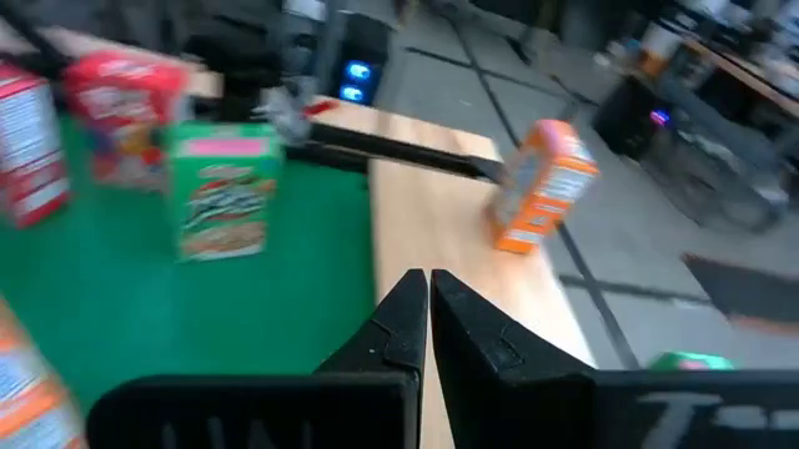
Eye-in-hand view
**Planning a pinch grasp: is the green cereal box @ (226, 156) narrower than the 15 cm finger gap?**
Yep

